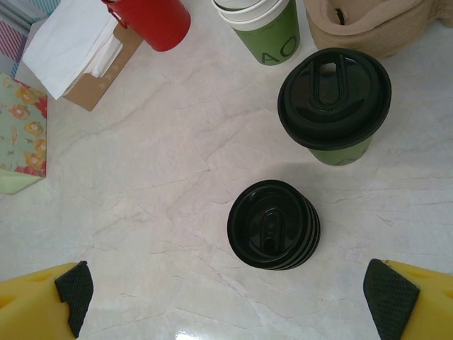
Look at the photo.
the brown pulp cup carrier seen at <375, 27> left-right offset relative to the gripper (millimeters; use signs: + is right): 133
the lid seen at <334, 98> position wrt fingertips (millimeters; positive means right and down and forward): (86, -27, 154)
fingertip advance needed to reach the brown pulp cup carrier seen at <375, 27> (millimeters): 208
